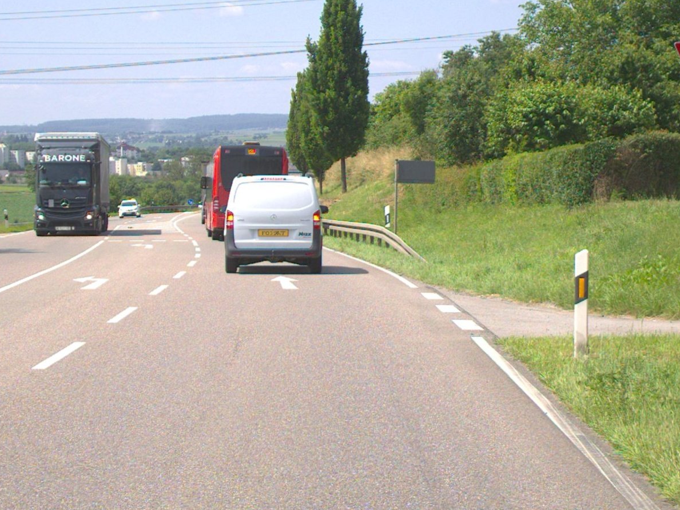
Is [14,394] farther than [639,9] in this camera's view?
No

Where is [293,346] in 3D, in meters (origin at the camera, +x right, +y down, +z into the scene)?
(-0.47, 0.93, 19.96)

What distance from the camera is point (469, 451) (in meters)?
11.8

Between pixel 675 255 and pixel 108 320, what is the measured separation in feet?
29.5

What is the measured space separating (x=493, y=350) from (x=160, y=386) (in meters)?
4.97

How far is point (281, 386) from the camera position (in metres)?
15.7

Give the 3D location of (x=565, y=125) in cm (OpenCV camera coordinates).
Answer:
(641, -364, 5558)

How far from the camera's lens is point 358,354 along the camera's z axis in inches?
752

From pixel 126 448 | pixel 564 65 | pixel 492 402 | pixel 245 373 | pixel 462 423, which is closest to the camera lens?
pixel 126 448

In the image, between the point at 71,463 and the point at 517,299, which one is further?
the point at 517,299

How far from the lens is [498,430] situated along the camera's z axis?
502 inches

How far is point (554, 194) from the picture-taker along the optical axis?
52200mm

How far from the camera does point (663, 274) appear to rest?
27.1 meters

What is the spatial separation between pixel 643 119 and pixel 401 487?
4876cm

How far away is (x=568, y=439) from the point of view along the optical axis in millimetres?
12448

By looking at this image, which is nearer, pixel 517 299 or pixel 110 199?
pixel 517 299

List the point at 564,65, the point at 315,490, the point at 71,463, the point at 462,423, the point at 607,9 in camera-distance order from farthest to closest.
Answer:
the point at 607,9 > the point at 564,65 > the point at 462,423 > the point at 71,463 > the point at 315,490

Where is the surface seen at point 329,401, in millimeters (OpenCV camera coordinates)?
(-83, 1081, 14636)

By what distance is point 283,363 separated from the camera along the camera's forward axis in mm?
17819

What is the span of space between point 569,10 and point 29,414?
63.9 m

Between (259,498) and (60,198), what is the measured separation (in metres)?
67.4

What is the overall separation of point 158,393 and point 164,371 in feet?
6.17

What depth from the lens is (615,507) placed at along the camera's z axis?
980 centimetres
